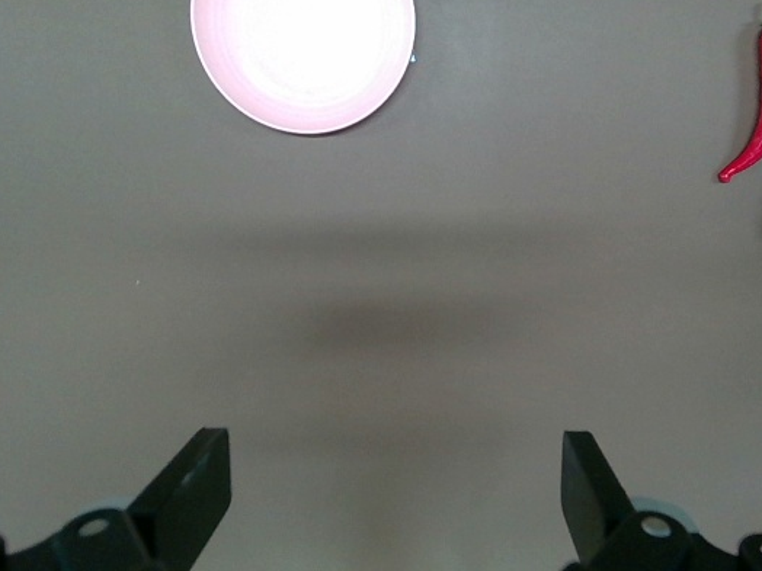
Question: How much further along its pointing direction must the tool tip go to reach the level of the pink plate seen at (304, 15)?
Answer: Approx. 369 mm.

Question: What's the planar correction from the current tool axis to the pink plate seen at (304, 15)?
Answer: 108 mm left, 226 mm up.

